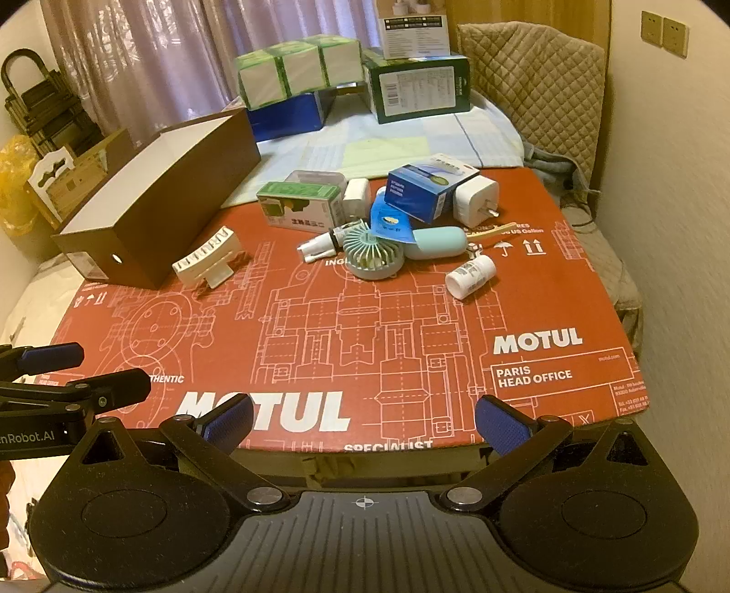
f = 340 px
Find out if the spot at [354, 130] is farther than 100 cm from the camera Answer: No.
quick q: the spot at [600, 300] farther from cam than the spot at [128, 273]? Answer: No.
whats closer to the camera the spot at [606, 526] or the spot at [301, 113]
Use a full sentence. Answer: Measured from the camera, the closer of the spot at [606, 526] and the spot at [301, 113] is the spot at [606, 526].
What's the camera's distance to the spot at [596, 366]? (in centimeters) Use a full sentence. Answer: The range from the camera to the spot at [596, 366] is 25.6 cm.
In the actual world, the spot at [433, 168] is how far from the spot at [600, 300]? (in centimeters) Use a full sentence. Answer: The straight-line distance between the spot at [433, 168] and the spot at [600, 300] is 24.7 cm.
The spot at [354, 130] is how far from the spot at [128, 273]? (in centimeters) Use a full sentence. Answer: The Euclidean distance from the spot at [128, 273] to the spot at [354, 130] measures 49.6 cm.
